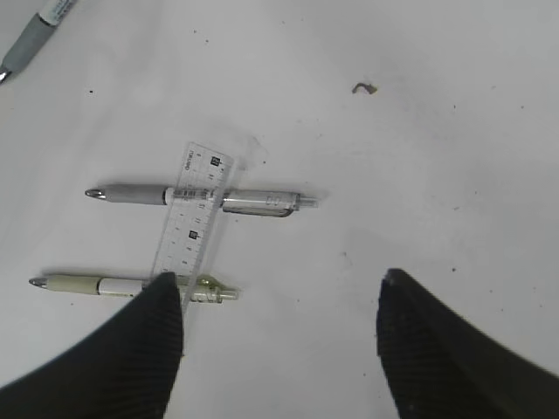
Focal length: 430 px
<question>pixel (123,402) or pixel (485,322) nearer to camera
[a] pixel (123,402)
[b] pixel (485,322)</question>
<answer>[a]</answer>
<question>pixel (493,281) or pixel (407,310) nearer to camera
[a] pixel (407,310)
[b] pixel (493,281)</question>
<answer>[a]</answer>
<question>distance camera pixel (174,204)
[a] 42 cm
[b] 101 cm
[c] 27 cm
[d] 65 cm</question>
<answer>[c]</answer>
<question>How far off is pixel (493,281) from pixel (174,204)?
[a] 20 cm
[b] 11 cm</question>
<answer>[a]</answer>
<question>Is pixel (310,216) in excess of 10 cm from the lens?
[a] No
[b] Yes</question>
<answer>[b]</answer>
